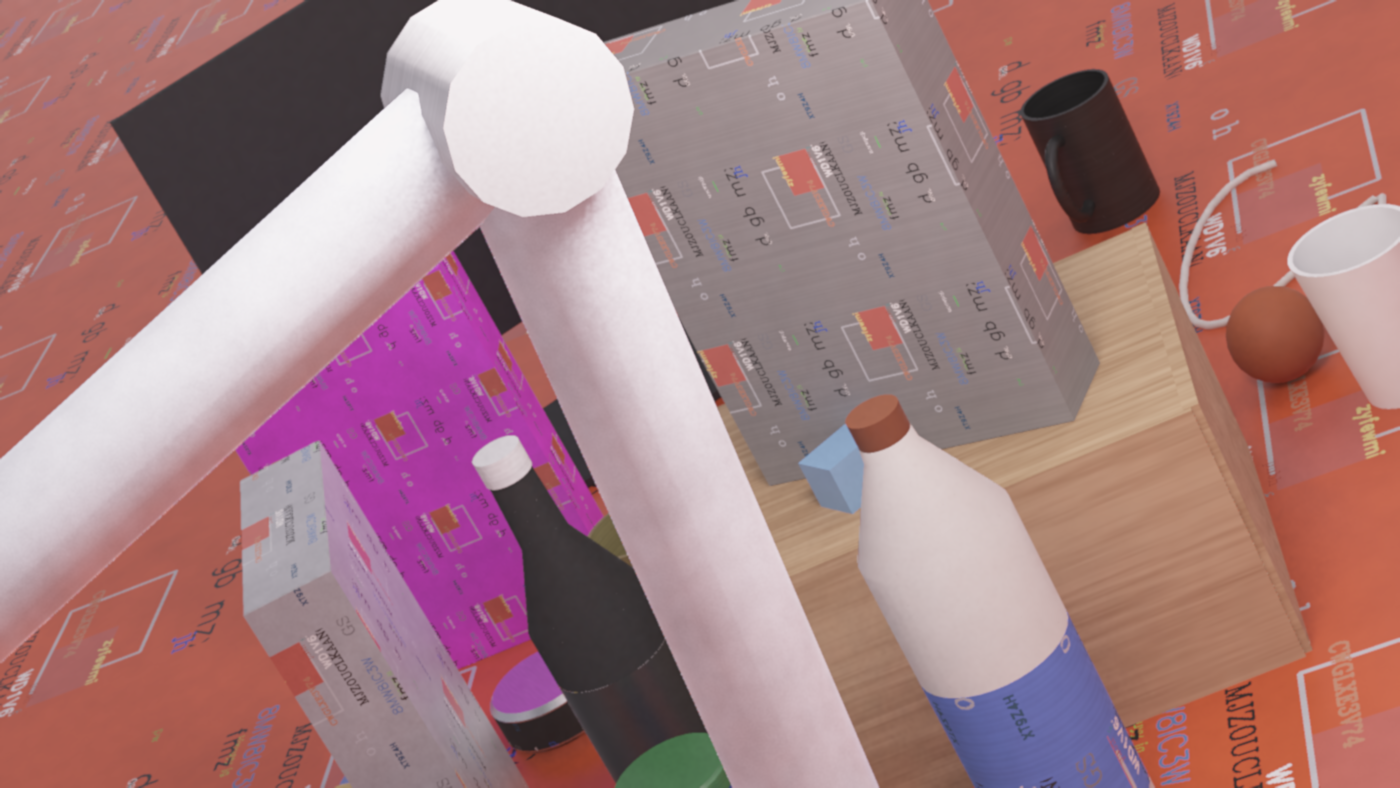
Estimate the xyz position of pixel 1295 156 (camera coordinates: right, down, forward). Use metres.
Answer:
(0.455, -0.182, 2.388)

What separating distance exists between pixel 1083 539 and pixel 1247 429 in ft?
1.067

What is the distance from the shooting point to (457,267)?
2.200 metres

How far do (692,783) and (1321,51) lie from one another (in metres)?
1.053

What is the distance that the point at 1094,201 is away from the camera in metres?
2.417

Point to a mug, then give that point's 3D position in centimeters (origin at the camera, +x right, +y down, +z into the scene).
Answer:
(1090,151), at (30.0, -18.6, 239.7)

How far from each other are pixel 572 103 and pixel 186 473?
22.8 centimetres

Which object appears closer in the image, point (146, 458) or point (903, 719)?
point (146, 458)

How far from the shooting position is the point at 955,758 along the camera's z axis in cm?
185.3

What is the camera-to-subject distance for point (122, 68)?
4321 mm

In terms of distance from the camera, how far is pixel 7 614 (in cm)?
132.3

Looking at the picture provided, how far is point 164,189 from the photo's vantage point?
7.719 ft

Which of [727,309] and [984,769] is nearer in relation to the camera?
[984,769]

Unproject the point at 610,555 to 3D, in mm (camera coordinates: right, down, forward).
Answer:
(-53, 96, 1857)

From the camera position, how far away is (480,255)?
2.470 m

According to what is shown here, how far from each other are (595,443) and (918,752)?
52.8 cm

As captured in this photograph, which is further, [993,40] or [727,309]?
[993,40]

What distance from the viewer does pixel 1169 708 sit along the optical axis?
1.835 metres

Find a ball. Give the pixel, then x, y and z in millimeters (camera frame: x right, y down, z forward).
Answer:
[1274,334], at (379, -39, 2062)
